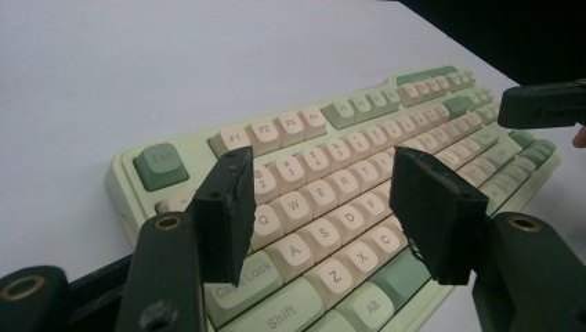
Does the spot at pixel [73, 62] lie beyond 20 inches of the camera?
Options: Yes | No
No
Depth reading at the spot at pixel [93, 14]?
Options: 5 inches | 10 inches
10 inches
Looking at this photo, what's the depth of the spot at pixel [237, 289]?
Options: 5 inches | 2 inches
5 inches
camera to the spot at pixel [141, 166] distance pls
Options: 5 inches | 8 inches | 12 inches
5 inches
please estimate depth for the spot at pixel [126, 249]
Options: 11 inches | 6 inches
6 inches
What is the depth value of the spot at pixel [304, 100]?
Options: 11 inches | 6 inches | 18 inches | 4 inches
11 inches
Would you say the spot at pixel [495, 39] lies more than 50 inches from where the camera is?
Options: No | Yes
No
